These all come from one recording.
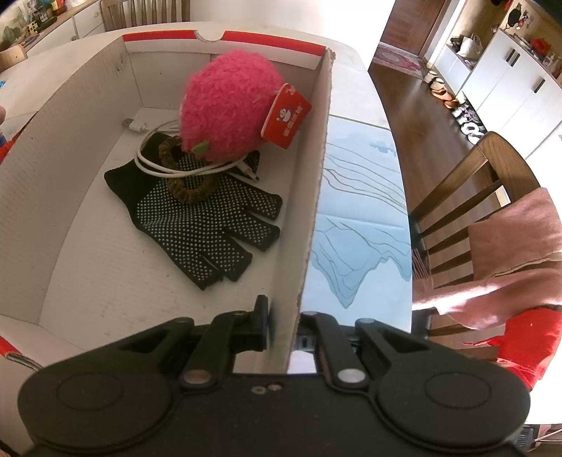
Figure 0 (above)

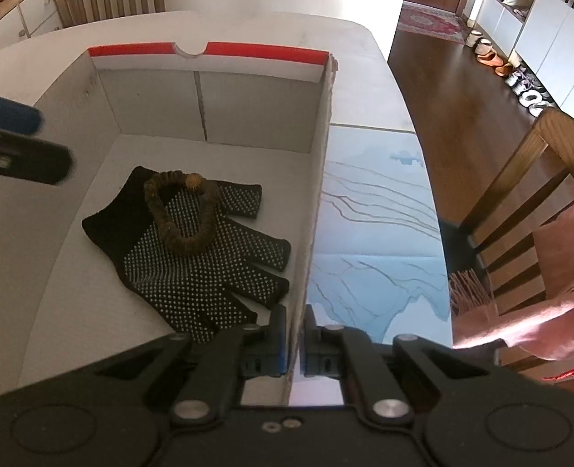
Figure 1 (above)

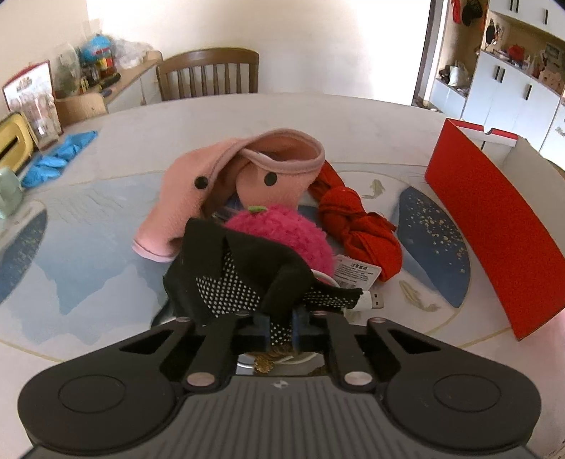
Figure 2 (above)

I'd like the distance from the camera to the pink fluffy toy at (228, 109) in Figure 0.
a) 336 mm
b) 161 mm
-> b
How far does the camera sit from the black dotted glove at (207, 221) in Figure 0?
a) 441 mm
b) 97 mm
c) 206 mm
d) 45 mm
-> c
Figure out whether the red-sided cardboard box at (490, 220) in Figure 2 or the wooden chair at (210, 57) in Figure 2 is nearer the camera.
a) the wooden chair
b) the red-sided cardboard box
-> b
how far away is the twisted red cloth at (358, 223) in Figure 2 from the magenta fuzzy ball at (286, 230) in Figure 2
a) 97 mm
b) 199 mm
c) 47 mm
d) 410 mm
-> a
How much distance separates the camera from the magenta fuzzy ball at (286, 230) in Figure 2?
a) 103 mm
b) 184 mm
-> b
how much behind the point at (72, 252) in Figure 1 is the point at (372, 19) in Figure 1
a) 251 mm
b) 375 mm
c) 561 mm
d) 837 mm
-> d
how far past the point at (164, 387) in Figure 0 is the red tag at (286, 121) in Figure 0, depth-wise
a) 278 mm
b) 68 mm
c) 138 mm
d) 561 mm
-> c
